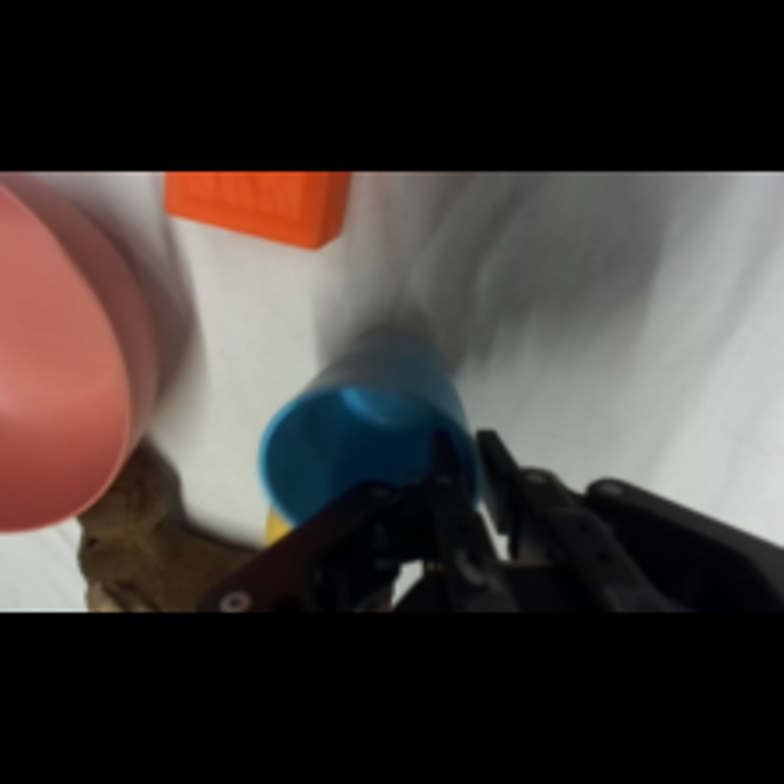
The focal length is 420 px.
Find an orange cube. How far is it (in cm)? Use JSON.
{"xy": [295, 208], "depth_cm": 14.2}
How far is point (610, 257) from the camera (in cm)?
19.0
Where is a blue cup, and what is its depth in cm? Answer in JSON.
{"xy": [372, 414], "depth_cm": 21.5}
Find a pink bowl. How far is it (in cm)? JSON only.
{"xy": [78, 348], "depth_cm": 22.5}
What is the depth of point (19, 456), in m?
0.231
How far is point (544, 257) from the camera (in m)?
0.192
